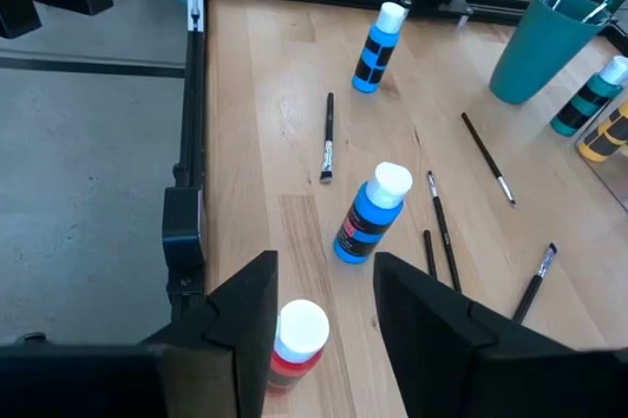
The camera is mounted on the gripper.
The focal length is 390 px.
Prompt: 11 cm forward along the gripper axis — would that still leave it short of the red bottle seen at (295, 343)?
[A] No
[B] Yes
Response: A

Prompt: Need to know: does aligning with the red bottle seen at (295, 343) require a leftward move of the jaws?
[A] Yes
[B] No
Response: A

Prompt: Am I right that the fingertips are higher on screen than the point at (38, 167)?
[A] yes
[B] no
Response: B

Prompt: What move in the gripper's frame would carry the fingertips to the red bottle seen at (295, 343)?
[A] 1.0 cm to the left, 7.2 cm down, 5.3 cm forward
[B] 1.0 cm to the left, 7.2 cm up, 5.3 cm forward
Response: A

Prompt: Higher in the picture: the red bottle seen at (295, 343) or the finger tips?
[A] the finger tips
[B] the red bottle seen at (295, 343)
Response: A

